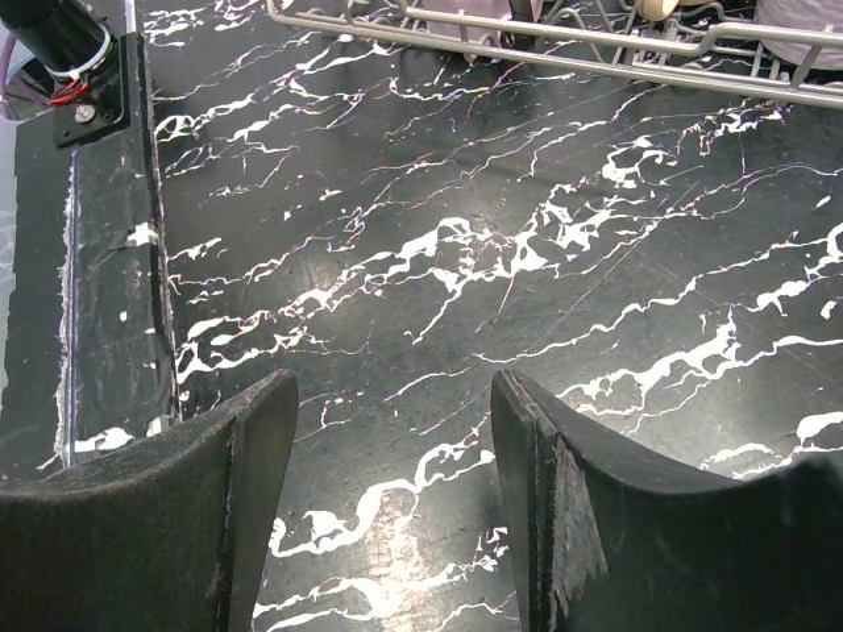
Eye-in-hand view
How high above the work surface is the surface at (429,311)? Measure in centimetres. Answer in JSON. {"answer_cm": 0.0}
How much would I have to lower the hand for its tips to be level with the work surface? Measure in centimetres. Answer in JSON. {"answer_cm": 15.0}
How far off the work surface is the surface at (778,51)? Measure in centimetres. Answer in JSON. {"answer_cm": 1.6}
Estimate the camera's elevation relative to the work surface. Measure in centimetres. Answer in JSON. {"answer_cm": 29.0}
